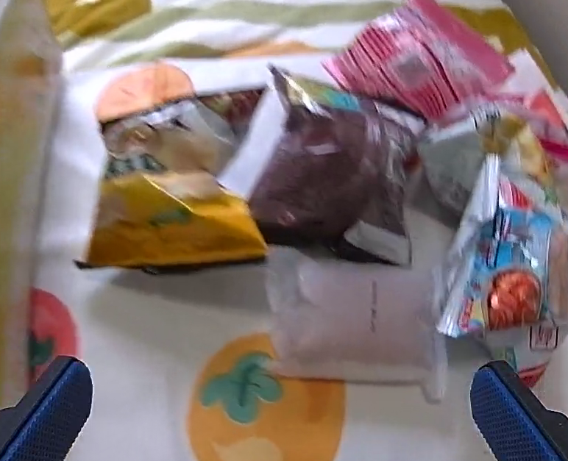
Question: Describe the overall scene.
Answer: Several colorful packets and a plain pale pouch lie on a white cloth printed with orange and red fruit shapes. Most of the packets are grouped across the upper middle and right side. Two dark gripper fingertips with blue ridged surfaces reach in from the bottom corners.

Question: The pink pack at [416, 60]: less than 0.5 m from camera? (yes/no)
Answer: yes

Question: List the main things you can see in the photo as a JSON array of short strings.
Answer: ["yellow and brown packet", "dark maroon packet", "pink packet", "translucent whitish pouch", "blue and red packet", "silver and gold packet", "fruit-patterned cloth", "two blue-and-black gripper fingertips"]

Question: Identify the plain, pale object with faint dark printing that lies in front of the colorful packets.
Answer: A translucent whitish sealed pouch

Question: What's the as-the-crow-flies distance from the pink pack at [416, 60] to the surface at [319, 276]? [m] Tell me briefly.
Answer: The distance is about 0.17 m.

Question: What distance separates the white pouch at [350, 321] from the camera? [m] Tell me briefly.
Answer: Looks like 0.24 m.

